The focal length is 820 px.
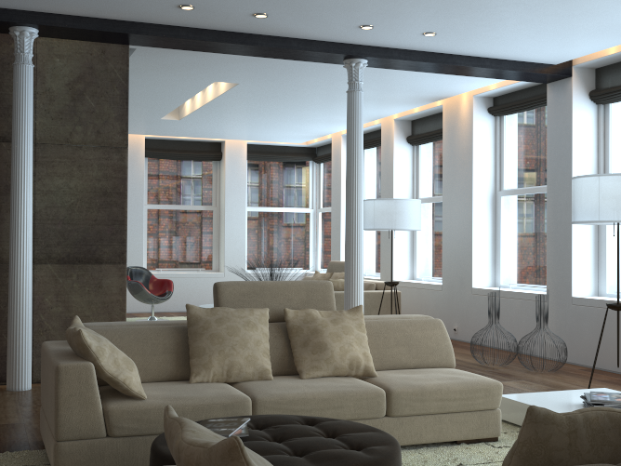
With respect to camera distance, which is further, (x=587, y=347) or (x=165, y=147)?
(x=165, y=147)

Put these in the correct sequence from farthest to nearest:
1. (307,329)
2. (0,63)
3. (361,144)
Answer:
1. (361,144)
2. (0,63)
3. (307,329)

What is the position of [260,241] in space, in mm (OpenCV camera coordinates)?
(-912, 153, 15066)

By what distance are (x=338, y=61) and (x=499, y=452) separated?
4277mm

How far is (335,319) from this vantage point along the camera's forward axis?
16.7ft

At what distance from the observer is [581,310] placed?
822 centimetres

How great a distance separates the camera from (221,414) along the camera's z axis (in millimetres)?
4249

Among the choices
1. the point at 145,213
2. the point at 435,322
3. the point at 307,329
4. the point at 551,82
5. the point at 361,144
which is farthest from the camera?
the point at 145,213

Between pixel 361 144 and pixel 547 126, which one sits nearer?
pixel 361 144

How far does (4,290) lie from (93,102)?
1748 millimetres

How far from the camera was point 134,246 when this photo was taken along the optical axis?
45.5ft

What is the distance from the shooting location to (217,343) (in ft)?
15.4

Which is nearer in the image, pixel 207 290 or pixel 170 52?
pixel 170 52

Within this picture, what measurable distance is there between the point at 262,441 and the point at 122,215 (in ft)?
13.5

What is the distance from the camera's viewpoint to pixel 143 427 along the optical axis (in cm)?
410

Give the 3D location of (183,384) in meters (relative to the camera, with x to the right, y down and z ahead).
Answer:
(-0.71, 0.84, 4.56)

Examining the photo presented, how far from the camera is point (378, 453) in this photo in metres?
3.25

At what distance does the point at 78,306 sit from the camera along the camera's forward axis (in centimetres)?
696

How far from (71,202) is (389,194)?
6.02 meters

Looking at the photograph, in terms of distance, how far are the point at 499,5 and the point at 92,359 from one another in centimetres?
408

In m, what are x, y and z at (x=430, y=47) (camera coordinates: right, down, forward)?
(1.11, -1.70, 7.62)

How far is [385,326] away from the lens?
5327mm

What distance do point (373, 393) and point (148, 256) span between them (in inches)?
402
